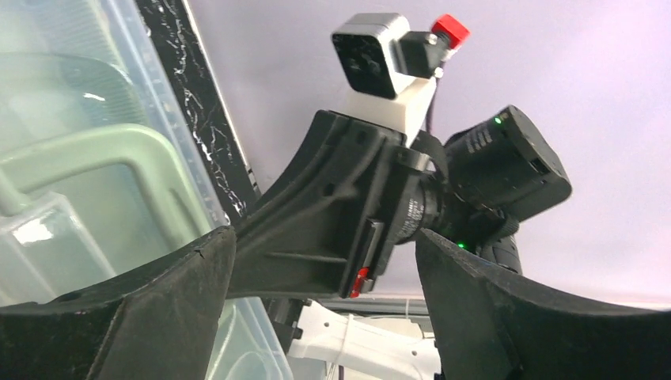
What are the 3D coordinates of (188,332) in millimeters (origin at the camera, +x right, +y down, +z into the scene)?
(-42, 42, 102)

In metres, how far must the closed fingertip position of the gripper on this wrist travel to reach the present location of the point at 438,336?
0.060

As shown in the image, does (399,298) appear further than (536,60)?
Yes

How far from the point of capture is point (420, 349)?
1.461 ft

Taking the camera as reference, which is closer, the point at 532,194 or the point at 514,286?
the point at 514,286

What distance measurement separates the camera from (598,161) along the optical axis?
1.804ft

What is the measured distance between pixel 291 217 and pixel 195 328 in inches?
3.21

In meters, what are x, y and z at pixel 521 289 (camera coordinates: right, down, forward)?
(0.045, 0.023, 0.080)

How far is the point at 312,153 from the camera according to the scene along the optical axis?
198mm

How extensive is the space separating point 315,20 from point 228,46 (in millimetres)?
155

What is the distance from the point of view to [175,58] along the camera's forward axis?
1.557 feet

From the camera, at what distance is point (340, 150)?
0.613ft

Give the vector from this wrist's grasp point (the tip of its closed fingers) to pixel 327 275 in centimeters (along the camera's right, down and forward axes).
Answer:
(0.2, 3.0, 4.7)

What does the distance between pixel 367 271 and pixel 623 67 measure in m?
0.516

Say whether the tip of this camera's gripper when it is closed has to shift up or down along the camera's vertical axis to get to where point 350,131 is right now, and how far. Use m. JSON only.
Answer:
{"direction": "up", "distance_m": 0.052}

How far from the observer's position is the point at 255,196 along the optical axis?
656mm

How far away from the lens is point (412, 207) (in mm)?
220

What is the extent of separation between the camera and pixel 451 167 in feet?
0.777

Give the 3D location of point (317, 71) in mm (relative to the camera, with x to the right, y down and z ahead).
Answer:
(-20, -203, 569)

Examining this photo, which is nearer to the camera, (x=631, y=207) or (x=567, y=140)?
(x=567, y=140)

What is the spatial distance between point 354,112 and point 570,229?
61.1 cm

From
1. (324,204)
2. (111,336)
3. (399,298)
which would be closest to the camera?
(111,336)

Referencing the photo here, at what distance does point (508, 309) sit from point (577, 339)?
0.80 inches

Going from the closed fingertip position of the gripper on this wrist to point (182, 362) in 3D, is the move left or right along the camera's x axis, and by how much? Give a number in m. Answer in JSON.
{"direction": "left", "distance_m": 0.040}

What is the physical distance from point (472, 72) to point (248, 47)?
14.17 inches

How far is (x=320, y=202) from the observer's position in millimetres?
181

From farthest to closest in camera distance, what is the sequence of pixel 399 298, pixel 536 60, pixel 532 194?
pixel 399 298
pixel 536 60
pixel 532 194
